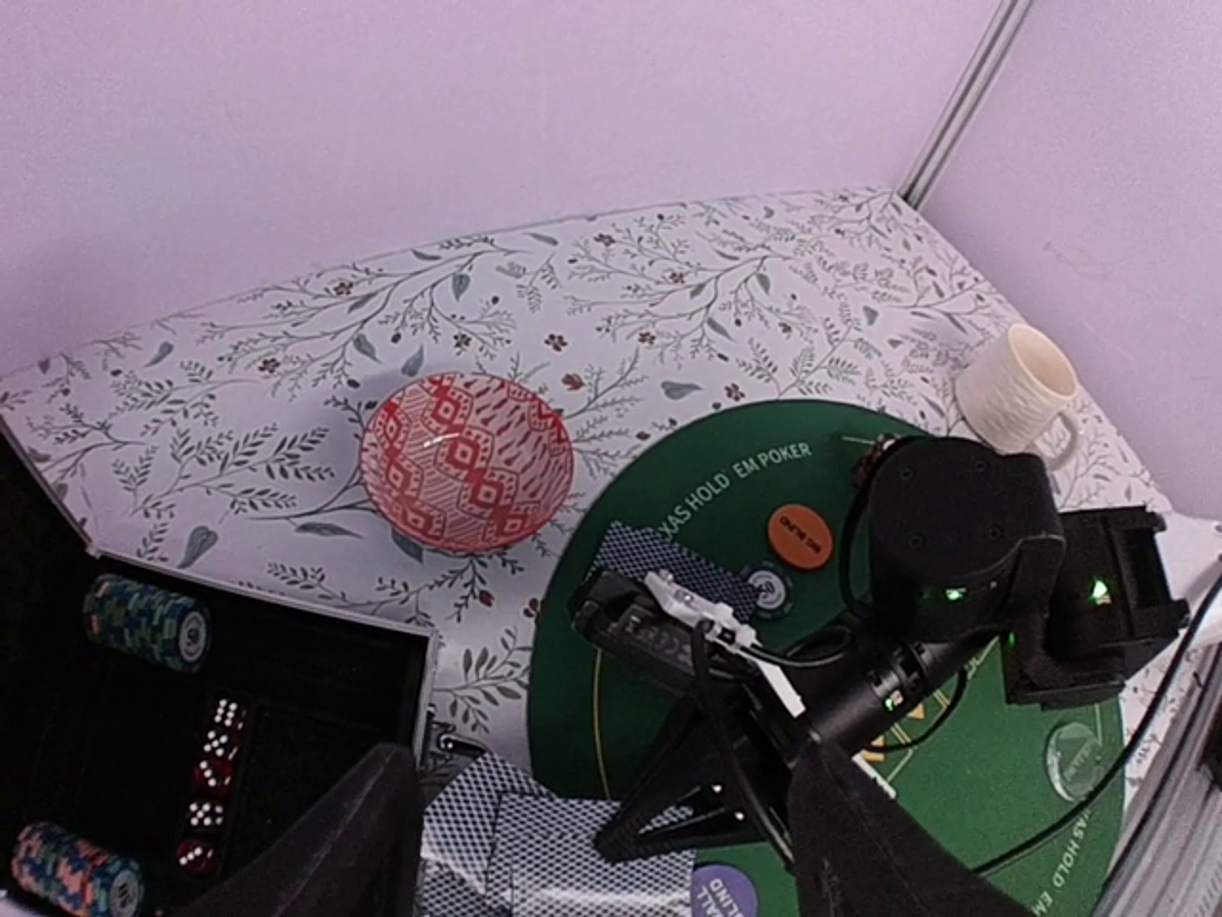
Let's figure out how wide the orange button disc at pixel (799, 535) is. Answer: 5.0 cm
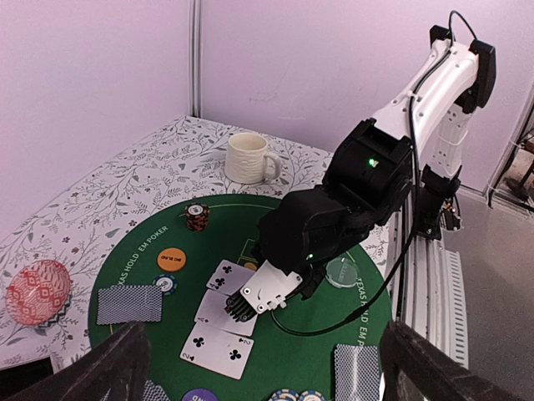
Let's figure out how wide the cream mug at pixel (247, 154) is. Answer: 11.7 cm
